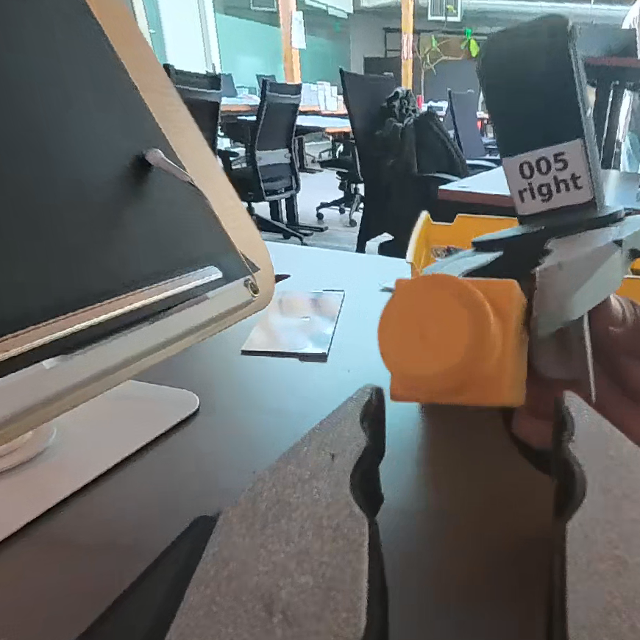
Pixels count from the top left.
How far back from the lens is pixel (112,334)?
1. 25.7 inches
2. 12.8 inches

2. 12.8 inches

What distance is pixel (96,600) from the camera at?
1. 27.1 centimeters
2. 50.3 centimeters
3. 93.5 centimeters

1. 27.1 centimeters

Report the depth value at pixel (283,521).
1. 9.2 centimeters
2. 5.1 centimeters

1. 9.2 centimeters

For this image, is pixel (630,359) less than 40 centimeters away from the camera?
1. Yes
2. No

1. Yes

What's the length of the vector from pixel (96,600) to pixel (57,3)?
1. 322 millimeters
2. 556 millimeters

1. 322 millimeters

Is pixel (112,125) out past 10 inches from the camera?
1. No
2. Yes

2. Yes

